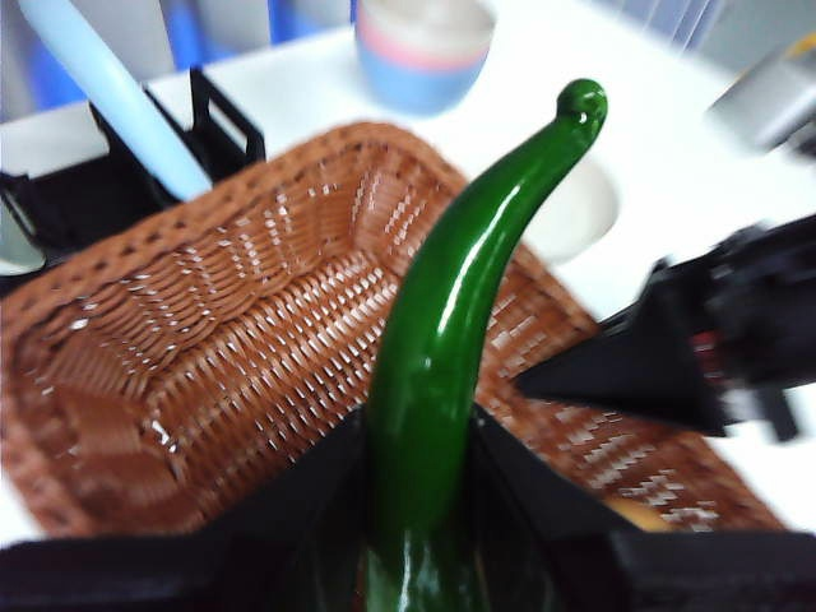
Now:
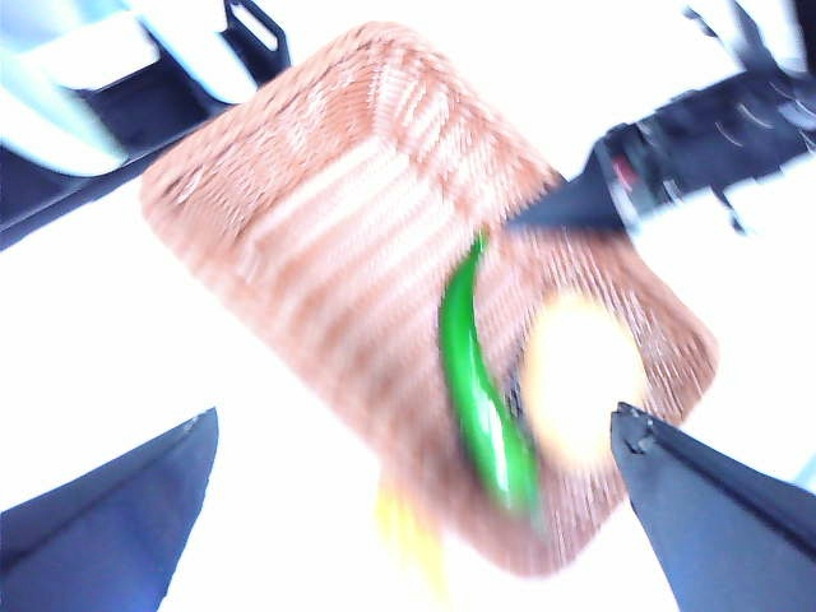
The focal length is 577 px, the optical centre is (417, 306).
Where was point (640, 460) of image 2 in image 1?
moved
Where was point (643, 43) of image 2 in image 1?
[629, 191]
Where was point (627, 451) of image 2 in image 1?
moved
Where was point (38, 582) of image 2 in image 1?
on the gripper
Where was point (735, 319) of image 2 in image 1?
hidden
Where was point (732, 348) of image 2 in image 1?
hidden
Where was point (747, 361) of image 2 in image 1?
hidden
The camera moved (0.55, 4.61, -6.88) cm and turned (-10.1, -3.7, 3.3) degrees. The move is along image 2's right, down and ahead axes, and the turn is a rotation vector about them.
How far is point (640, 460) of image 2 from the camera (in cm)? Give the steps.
Match in image 1: it moved, so can't triangulate
Depth: about 11.5 cm
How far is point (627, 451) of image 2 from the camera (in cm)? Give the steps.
Match in image 1: it moved, so can't triangulate
Depth: about 11.9 cm
